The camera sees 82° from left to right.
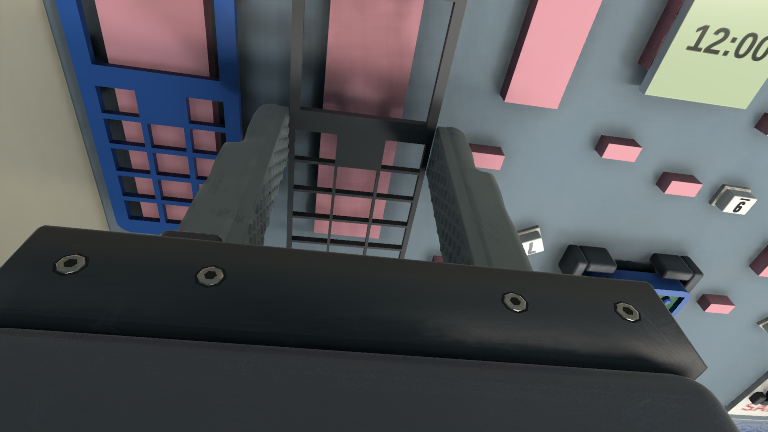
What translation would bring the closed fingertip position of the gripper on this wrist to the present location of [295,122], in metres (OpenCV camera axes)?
(-0.022, -0.005, -0.008)

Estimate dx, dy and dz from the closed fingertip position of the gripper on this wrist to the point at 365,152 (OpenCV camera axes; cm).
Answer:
(0.2, 0.4, 0.1)

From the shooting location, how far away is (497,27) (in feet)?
0.544

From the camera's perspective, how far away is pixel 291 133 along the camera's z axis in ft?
0.512

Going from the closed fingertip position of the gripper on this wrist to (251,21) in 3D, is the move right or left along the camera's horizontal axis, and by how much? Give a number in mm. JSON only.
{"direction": "left", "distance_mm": 40}

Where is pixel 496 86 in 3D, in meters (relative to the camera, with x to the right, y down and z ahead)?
(0.046, -0.053, 0.180)

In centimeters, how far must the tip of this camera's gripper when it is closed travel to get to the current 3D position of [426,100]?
3.9

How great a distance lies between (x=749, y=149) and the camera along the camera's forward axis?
201 millimetres

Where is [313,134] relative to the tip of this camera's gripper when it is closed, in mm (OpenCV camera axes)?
(-22, -8, 29)

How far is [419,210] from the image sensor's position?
218 mm

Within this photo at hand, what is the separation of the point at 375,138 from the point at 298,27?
45mm

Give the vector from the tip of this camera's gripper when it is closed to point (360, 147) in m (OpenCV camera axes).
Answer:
(0.000, 0.003, -0.001)

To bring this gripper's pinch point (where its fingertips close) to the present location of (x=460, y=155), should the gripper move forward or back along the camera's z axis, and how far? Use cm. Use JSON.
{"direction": "back", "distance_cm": 2.0}

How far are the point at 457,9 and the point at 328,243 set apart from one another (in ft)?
0.338

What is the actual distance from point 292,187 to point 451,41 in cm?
7.8

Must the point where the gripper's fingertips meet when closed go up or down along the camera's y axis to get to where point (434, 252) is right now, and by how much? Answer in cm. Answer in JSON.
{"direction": "down", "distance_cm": 4.7}

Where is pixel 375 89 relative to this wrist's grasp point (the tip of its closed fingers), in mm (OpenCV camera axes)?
(5, -22, 10)

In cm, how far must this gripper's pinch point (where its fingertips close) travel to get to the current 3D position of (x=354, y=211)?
5.2

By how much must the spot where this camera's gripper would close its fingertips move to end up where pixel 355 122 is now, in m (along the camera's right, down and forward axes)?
(-0.002, -0.005, -0.007)

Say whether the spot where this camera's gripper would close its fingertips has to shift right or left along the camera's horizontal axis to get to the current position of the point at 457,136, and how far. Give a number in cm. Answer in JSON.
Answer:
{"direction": "right", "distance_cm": 3.4}
